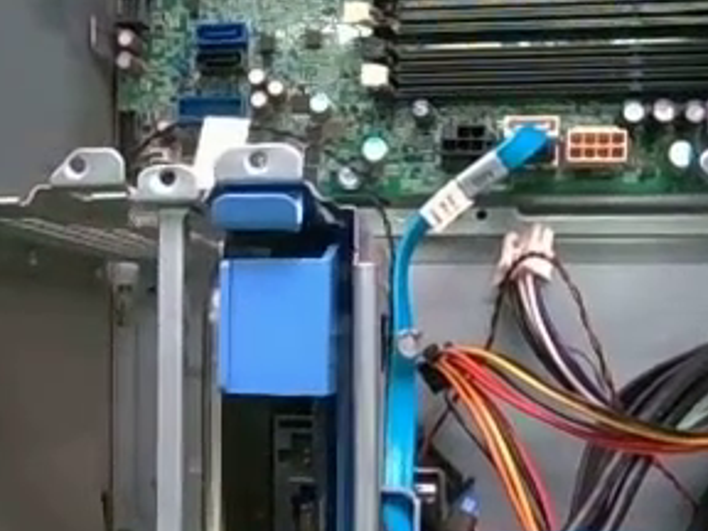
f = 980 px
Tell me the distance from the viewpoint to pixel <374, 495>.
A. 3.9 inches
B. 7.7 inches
B
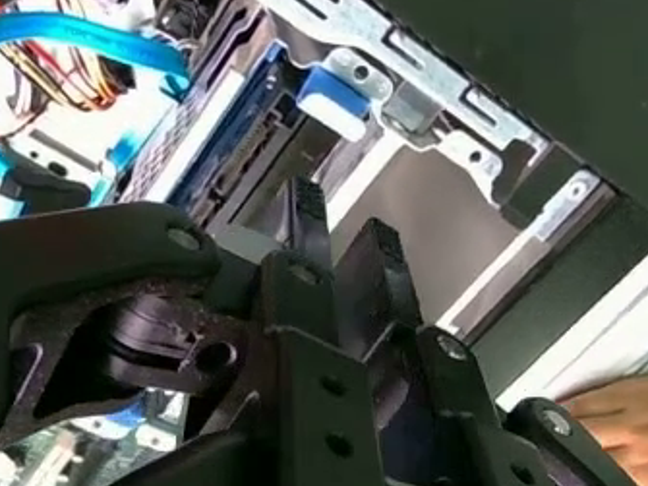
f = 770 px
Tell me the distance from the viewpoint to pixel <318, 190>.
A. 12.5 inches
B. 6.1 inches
B
